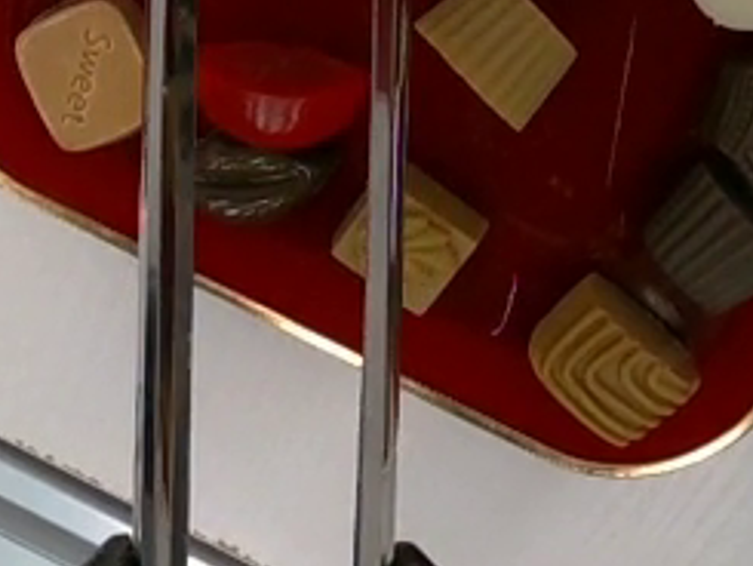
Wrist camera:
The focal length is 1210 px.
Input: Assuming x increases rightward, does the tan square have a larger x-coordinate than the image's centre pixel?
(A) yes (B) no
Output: (B)
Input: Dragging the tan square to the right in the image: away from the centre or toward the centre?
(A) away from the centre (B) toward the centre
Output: (B)
